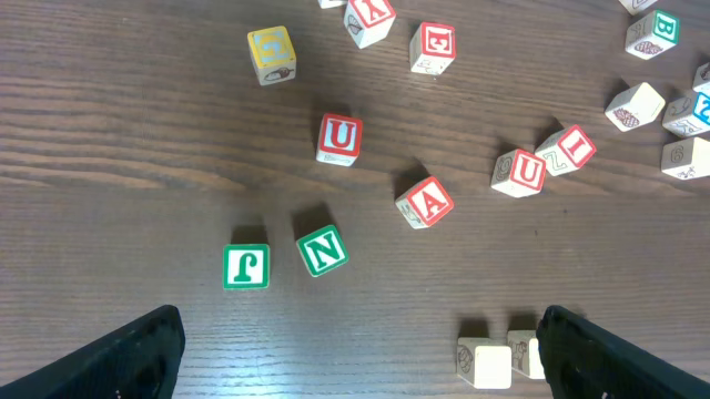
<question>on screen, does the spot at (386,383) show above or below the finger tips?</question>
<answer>below</answer>
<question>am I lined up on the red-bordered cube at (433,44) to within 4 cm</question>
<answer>no</answer>
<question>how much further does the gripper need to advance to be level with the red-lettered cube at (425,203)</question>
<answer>17.9 cm</answer>
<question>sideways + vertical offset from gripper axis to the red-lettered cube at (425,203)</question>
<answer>right by 5.3 cm / down by 5.3 cm</answer>
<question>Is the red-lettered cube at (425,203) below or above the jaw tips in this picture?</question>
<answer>above</answer>
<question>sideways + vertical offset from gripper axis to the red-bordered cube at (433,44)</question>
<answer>right by 6.4 cm / up by 5.6 cm</answer>
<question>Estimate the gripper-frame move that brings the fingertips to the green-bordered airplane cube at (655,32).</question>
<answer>right by 29.2 cm / up by 6.5 cm / forward by 31.7 cm</answer>
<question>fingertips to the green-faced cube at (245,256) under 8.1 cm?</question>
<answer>no</answer>
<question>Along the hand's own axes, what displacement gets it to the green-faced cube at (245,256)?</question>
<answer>left by 7.7 cm / down by 7.3 cm / forward by 13.5 cm</answer>
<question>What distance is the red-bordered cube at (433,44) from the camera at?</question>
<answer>30.1 cm</answer>
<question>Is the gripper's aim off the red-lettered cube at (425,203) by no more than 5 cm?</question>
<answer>no</answer>
